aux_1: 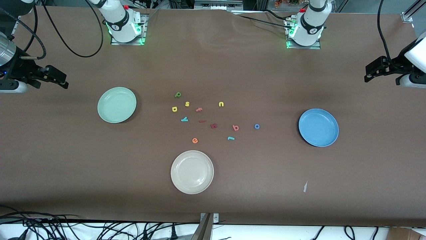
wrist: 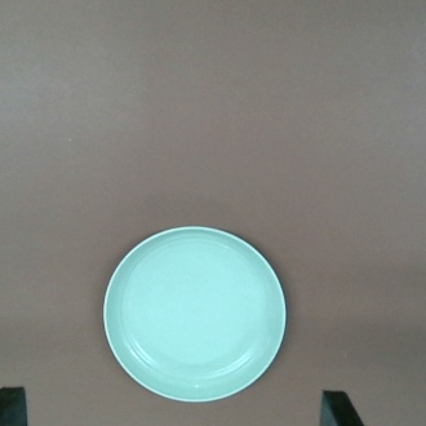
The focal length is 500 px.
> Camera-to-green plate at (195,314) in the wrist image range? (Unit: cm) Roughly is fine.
56 cm
